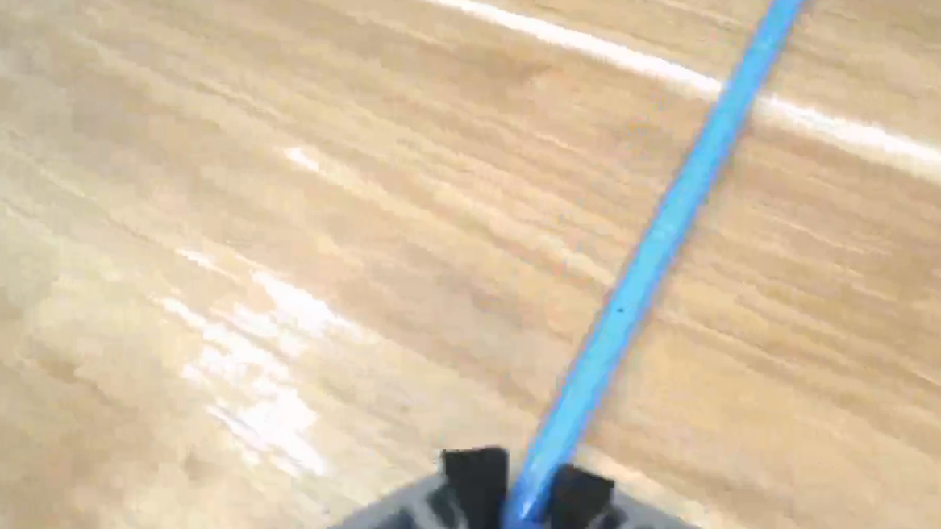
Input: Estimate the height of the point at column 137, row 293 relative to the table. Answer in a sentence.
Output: It's 0 millimeters up.
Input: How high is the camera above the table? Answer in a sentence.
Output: It's 117 millimeters up.
